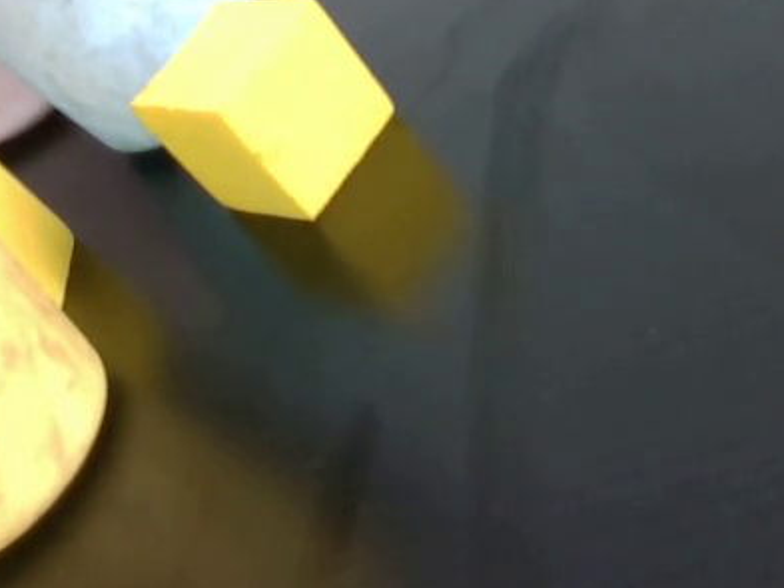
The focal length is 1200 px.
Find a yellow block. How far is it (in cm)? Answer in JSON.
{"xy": [264, 106], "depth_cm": 22.5}
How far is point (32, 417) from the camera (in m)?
0.215
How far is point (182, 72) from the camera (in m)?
0.240
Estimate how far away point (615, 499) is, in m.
0.159
